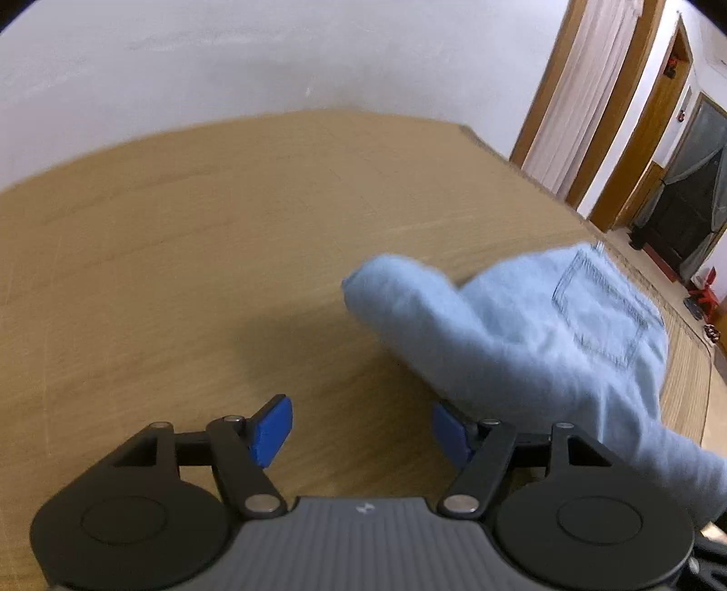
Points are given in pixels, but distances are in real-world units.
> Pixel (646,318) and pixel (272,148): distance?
about 57.6 cm
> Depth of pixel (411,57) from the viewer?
about 58.2 cm
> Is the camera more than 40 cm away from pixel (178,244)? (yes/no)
no
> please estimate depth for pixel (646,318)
about 32.5 cm
